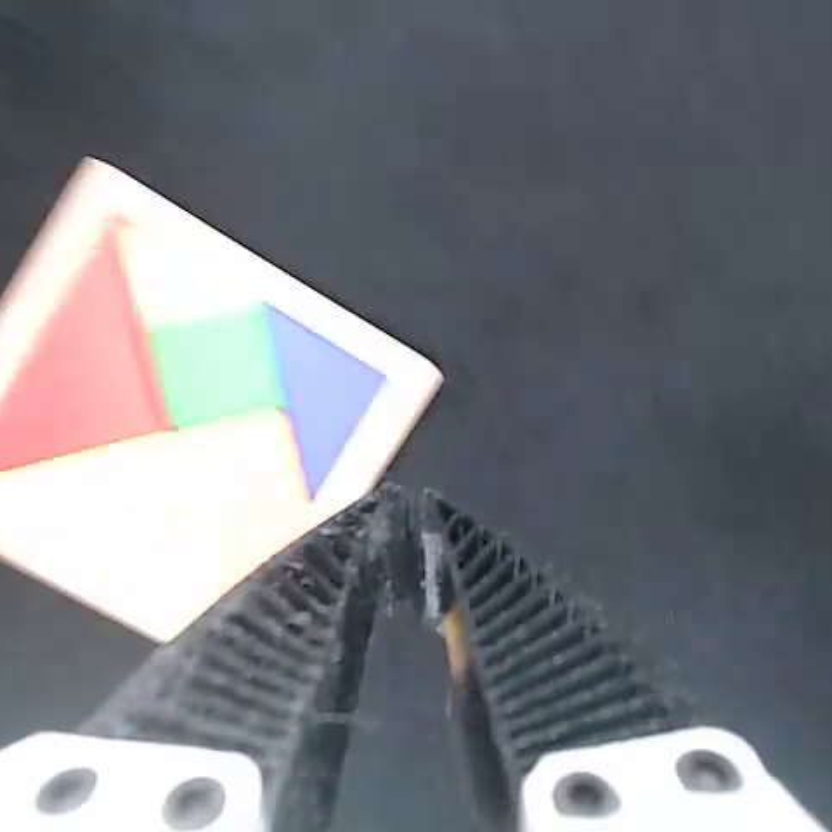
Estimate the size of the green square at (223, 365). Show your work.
Physical span ≈ 3.6 cm
Opposite edges: (160, 379), (273, 355)
Span in the image = √((273 − 160)² + (379 − 355)²) = 116 px
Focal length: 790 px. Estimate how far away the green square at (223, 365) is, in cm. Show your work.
Distance = focal length × physical span / span in the image = 790 × 3.6 / 116 = 24.5 cm
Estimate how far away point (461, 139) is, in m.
0.253
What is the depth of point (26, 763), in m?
0.073
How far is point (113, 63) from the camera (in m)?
0.234
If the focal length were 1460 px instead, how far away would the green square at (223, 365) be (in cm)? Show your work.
Distance = focal length × physical span / span in the image = 1460 × 3.6 / 116 = 45.3 cm
